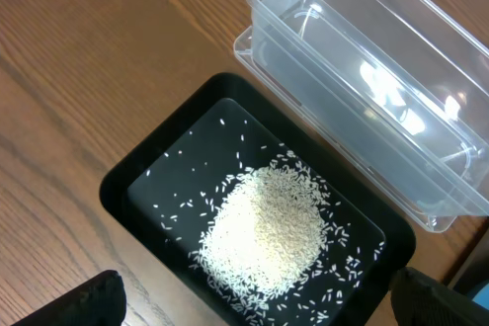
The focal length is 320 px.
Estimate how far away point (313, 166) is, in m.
0.361
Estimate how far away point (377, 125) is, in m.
0.292
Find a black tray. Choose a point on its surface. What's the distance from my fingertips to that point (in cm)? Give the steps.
Where the fingertips would meet: at (253, 286), depth ≈ 9.5 cm
Black tray: at (189, 173), depth ≈ 34.4 cm
Ahead = object depth - fingertip depth = 34.4 - 9.5 = 24.9 cm
Right of the fingertips ≈ -7.2 cm
Down from the fingertips ≈ -3.3 cm
Distance = sqrt(ahead^2 + right^2 + down^2) = sqrt(24.9^2 + (-7.2)^2 + (-3.3)^2) = 26.1 cm
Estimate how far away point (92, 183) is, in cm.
33.3
